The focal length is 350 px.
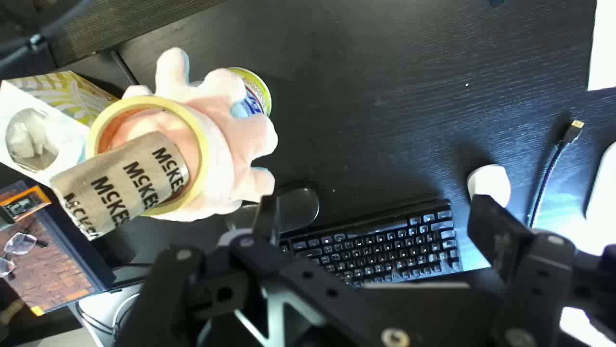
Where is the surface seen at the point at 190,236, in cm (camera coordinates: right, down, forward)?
(-22.5, 11.8, 66.5)

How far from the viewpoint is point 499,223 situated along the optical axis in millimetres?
136

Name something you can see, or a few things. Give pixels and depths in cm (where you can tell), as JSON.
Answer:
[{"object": "cream tape ring", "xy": [205, 159]}, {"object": "tilted brown wrap roll", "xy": [122, 183], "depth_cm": 23.7}]

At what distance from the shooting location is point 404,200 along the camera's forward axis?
0.63 m

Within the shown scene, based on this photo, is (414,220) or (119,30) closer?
(414,220)

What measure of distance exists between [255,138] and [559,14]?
1.626ft

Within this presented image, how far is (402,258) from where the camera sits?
0.64 m

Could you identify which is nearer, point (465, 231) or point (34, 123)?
point (34, 123)

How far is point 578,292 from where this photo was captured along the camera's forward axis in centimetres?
11.4

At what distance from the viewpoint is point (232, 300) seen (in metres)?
0.12

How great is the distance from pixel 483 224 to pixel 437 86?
1.498ft

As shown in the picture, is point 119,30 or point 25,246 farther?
point 119,30

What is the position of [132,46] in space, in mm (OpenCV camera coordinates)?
(-271, -195, 538)

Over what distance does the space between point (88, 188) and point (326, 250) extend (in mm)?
464

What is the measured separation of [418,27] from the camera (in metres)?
0.53

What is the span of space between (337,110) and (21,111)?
0.43 meters

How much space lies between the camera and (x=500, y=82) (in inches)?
21.80

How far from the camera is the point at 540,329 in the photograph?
0.07 m
